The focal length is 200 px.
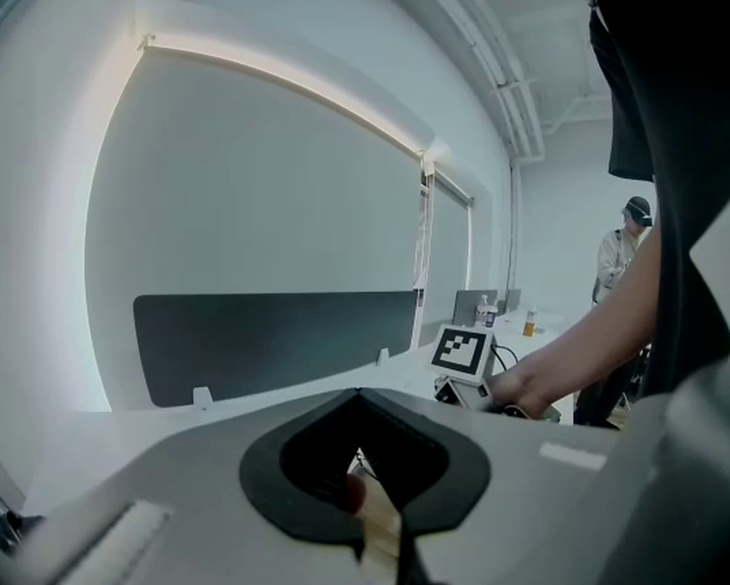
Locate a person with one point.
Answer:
(627, 254)

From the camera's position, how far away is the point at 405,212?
3.324ft

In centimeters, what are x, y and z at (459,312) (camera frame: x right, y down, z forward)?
(52.2, 11.3, 107.5)

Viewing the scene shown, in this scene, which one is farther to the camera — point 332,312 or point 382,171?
point 382,171

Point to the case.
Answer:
(377,531)

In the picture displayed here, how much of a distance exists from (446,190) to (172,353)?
1707mm

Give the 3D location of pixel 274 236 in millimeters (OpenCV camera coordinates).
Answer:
(-281, -174, 594)

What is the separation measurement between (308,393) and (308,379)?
0.043 m

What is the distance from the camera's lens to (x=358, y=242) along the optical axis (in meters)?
0.829

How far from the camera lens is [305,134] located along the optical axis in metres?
0.608

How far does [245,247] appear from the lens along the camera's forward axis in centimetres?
54.0

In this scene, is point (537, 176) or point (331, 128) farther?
point (537, 176)

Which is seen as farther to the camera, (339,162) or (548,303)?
(548,303)

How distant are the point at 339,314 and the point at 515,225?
10.035ft

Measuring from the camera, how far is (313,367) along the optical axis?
0.521 meters

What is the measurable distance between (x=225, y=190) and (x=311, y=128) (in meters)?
0.392

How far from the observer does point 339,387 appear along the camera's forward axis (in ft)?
1.712

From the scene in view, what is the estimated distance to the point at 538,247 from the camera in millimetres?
2364

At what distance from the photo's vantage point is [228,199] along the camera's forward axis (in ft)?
1.590
